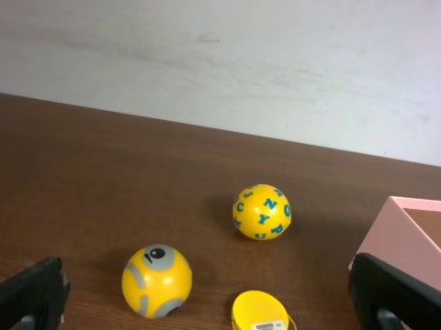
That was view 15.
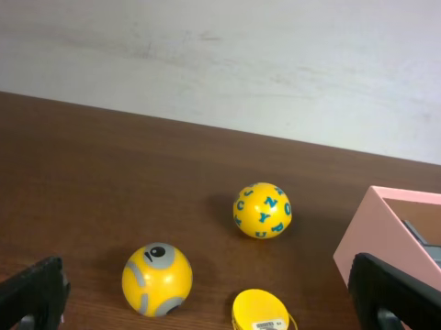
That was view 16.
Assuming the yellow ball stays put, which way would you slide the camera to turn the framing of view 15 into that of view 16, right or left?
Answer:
Right.
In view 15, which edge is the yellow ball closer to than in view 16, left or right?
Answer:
Right.
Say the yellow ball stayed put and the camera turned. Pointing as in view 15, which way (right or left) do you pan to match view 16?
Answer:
Right.
